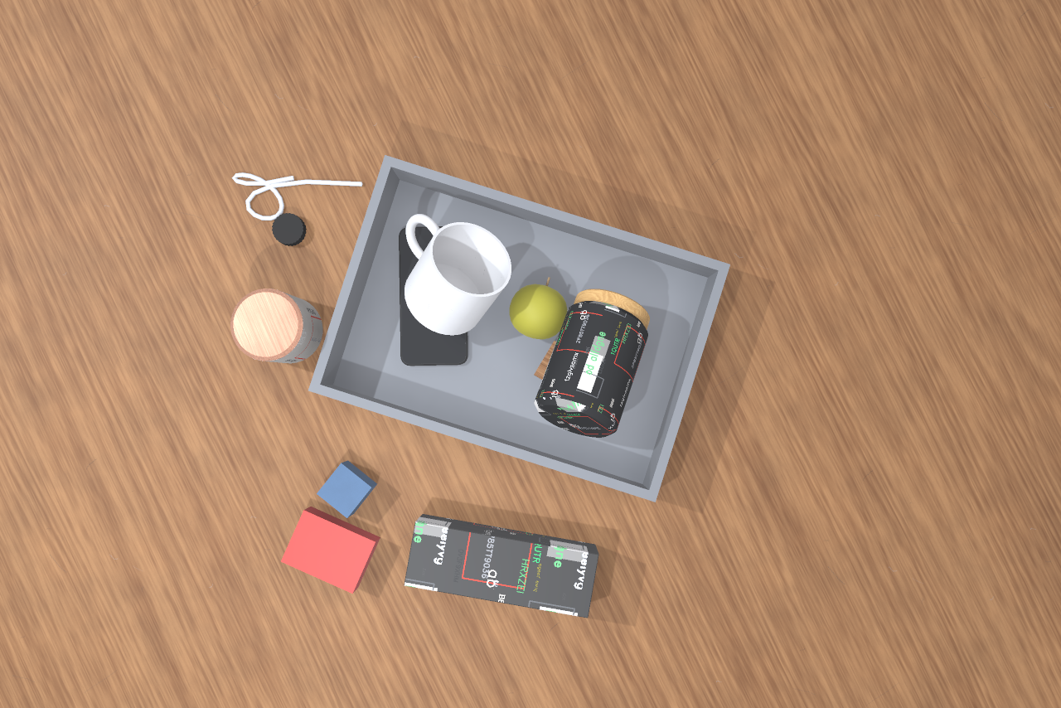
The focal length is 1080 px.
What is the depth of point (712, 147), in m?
1.211
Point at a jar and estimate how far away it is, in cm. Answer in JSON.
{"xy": [593, 363], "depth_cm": 108.8}
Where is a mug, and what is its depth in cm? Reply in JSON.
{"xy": [462, 267], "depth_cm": 118.7}
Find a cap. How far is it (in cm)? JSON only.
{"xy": [288, 229], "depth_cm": 119.6}
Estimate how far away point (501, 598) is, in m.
1.123
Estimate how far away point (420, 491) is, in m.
1.201
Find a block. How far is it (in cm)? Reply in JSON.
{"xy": [330, 549], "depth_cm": 116.3}
